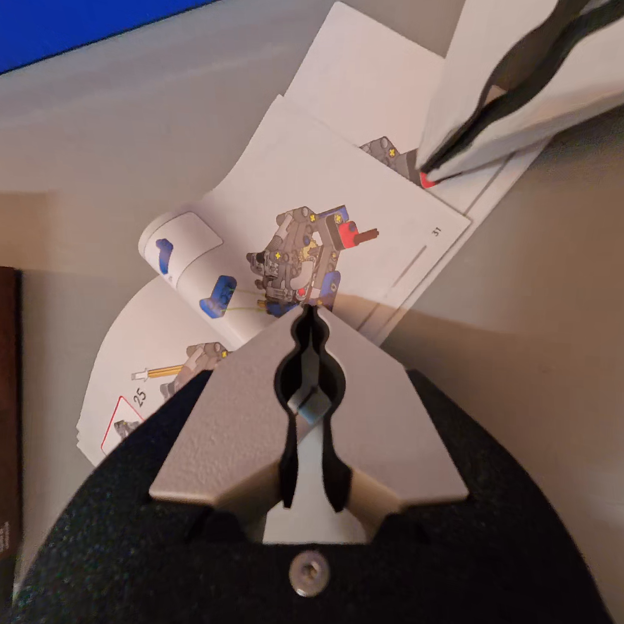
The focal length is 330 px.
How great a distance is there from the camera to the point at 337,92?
152 millimetres

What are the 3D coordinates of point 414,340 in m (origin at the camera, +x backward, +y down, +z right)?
(-0.141, 0.013, 0.044)

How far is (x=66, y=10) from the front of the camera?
0.174m

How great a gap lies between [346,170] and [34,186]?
194 millimetres

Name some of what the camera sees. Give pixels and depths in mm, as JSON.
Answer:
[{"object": "instruction booklet", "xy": [328, 188], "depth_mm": 153}]

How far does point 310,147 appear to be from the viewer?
15.6 cm

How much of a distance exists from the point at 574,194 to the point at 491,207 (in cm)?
2.7

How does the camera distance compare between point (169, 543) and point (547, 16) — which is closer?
point (169, 543)

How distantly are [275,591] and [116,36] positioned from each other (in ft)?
0.836

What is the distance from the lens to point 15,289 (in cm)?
21.6

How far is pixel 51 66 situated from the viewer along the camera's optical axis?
207mm

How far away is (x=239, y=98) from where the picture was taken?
0.169 meters

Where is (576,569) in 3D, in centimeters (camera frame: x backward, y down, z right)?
(-5.0, 4.2, 4.3)

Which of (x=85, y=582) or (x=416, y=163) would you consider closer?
(x=85, y=582)

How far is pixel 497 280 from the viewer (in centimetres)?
13.2

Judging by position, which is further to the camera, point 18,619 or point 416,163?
point 416,163

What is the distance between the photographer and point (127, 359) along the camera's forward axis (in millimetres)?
170

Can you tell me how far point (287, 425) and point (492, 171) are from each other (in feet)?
0.406
